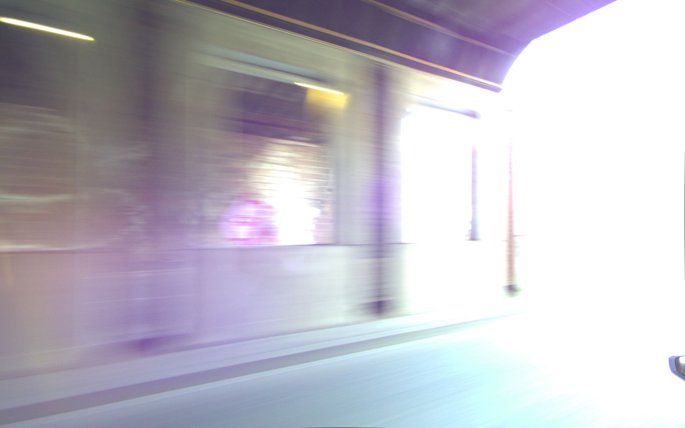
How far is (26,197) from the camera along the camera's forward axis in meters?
8.09

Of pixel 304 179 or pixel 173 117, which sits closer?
pixel 173 117

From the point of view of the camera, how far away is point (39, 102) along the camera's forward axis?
7941 millimetres

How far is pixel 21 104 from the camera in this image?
7995 mm

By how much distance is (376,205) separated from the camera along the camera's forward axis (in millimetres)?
5423

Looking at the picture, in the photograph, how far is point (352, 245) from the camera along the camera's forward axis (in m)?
5.09

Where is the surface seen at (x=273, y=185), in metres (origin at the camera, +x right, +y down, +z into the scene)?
(-2.27, -0.94, 11.08)

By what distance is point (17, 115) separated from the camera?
8008mm

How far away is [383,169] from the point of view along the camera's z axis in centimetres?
553

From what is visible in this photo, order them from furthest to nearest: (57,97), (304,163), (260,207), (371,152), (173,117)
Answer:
(304,163)
(260,207)
(371,152)
(173,117)
(57,97)

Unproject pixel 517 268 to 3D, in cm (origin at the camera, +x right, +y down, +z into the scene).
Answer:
(347, 101, 709)

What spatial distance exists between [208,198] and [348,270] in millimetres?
2114

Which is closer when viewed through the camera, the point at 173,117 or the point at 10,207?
the point at 173,117

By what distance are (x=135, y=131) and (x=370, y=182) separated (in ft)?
10.2

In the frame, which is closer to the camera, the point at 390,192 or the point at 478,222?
the point at 390,192

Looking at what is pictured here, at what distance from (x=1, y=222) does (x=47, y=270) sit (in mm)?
6660

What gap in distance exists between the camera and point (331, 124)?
515 centimetres

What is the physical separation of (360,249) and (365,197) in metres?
0.77

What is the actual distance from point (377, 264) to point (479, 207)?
2476 mm

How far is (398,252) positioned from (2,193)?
8913 mm

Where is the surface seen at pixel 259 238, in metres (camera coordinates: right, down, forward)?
(-2.64, 0.64, 10.84)

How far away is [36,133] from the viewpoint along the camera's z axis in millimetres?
8185

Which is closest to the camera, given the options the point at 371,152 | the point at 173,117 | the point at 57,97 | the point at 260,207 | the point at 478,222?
the point at 57,97
